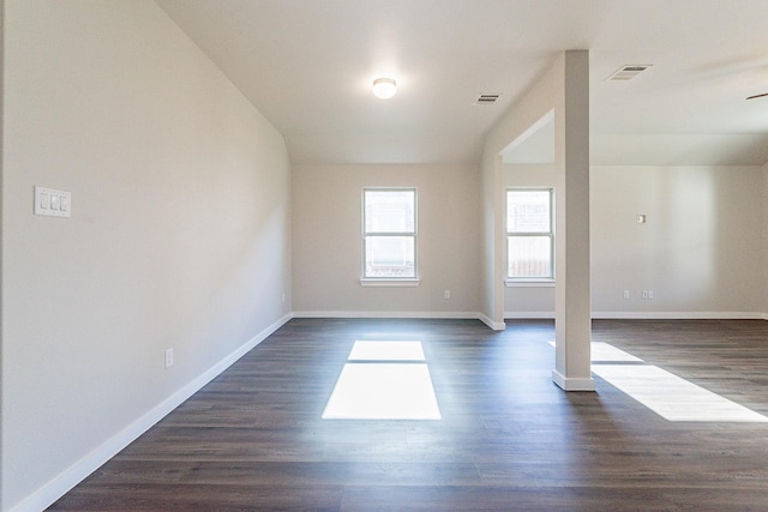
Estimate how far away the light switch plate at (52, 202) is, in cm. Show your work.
Endpoints: (33, 202), (71, 202)
True size ≈ 16.1 cm
Size in the image = 71 - 33 = 38 px
Focal length ≈ 380 px
Distance from the camera = focal length · true size / size in the image = 380 · 16.1 / 38 = 161.0 cm
